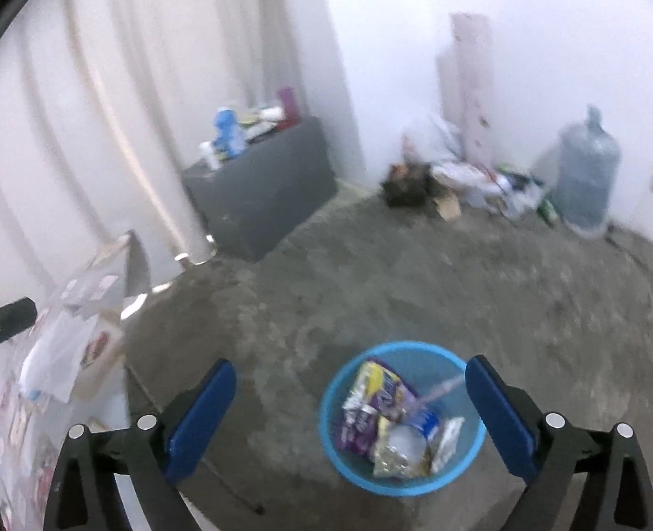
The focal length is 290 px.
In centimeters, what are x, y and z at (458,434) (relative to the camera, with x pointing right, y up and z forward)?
(19.8, -25.7, 34.8)

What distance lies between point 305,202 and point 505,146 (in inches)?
36.98

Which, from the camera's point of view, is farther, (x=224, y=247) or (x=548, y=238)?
(x=224, y=247)

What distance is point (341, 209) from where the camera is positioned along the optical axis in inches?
48.02

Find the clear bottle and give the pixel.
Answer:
(414, 435)

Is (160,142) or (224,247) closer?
(160,142)

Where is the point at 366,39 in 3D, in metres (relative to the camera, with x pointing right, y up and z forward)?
(0.134, 0.924, 0.889)

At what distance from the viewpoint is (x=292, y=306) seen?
0.87 m

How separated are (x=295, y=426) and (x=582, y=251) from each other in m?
1.06

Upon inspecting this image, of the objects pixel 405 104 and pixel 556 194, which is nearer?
pixel 556 194

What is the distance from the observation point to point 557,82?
2.116ft

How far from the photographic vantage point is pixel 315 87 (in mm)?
1118

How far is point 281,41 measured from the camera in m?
1.05

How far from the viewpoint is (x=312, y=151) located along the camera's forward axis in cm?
113.0

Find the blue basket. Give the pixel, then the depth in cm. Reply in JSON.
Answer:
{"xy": [339, 461], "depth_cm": 32.8}

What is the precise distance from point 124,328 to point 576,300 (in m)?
1.01

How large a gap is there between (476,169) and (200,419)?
1224 mm

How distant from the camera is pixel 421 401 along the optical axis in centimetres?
38.1

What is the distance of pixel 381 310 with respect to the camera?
770 millimetres
